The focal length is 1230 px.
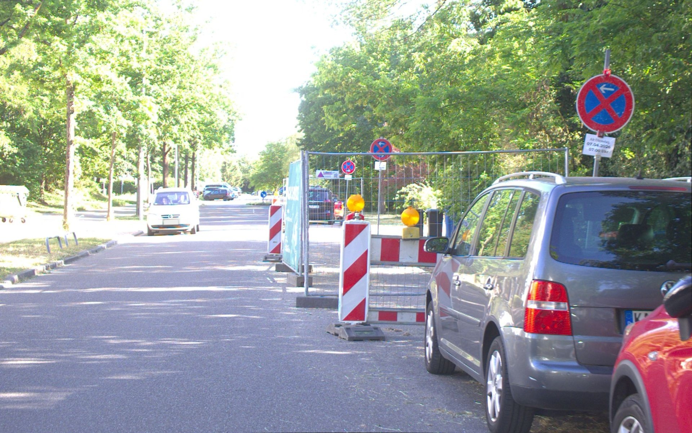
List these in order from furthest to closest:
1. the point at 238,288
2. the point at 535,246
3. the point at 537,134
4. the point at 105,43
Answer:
the point at 105,43
the point at 537,134
the point at 238,288
the point at 535,246

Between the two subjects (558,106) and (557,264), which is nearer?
(557,264)

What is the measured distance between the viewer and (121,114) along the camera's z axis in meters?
49.3

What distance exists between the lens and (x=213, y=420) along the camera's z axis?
813cm

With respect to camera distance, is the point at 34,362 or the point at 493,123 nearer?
the point at 34,362

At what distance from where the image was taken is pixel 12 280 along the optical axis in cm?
2021

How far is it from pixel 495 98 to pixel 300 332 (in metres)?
9.33

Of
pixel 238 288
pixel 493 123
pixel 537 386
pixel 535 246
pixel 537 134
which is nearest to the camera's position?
pixel 537 386

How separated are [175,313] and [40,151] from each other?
2306 inches

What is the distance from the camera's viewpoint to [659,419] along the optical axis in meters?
4.97

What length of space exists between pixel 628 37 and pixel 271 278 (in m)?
9.40

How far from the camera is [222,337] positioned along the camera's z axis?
12.6m

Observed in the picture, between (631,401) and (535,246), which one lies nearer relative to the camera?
(631,401)

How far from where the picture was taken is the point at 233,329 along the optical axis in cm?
1343

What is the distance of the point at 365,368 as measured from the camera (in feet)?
35.0

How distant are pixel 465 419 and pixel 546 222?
1.75m

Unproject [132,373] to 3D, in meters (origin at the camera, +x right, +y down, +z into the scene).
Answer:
(-1.76, 1.33, 10.29)

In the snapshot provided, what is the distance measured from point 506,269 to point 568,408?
1.17 m

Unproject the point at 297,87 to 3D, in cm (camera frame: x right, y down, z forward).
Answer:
(-249, -660, 6610)

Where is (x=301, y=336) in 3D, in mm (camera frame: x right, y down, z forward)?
(-444, 1287, 12871)

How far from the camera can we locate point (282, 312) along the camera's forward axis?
15.3 metres

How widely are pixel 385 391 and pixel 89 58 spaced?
26.8m

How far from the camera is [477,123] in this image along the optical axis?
24326mm
